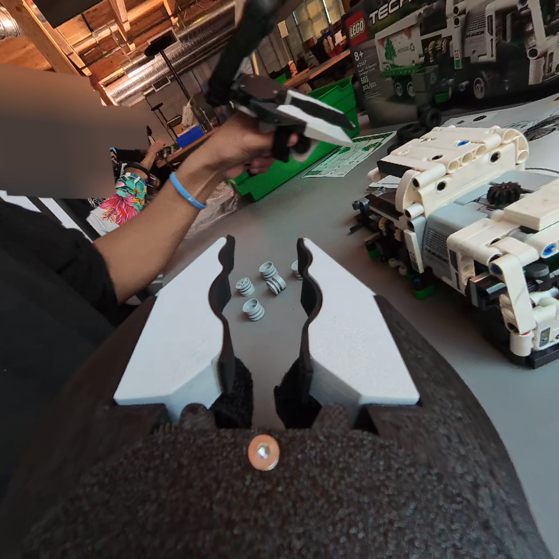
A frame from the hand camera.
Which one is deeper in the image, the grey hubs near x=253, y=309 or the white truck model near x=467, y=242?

It's the grey hubs.

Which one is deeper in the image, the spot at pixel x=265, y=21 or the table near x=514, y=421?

It's the spot at pixel x=265, y=21.

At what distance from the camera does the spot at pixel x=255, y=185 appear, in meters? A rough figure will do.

That's 0.52m.

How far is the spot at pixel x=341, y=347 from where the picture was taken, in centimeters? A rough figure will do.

About 8cm from the camera.

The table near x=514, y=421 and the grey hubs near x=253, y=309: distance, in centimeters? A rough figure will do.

I get 19cm.

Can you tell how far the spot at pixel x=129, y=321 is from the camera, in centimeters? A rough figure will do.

8cm from the camera.

